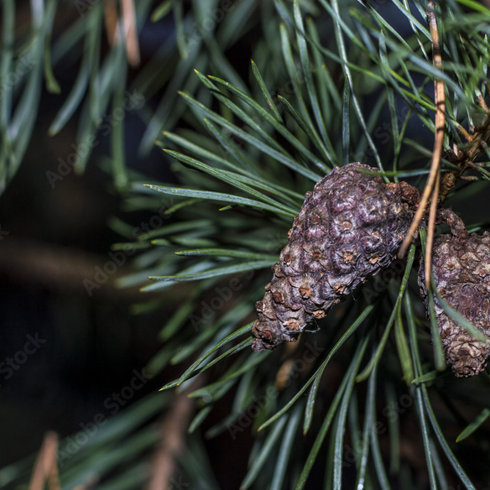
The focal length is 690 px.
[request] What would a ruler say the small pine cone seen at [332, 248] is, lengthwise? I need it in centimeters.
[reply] Approximately 4.2 cm.
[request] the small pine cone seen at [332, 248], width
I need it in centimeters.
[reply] Approximately 1.8 cm.
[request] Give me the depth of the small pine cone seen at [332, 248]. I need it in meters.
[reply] Approximately 0.135 m.
